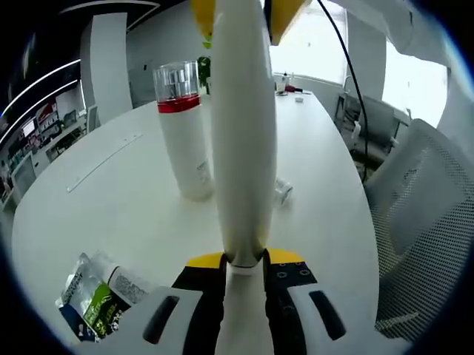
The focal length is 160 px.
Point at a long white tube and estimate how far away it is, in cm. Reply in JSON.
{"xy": [243, 133], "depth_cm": 5.4}
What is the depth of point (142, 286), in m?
0.106
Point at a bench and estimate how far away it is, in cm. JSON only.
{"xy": [111, 199], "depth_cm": 19.6}
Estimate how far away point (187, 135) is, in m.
0.145
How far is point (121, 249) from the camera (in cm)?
13.4
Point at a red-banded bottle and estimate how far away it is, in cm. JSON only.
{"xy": [184, 133], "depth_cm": 14.1}
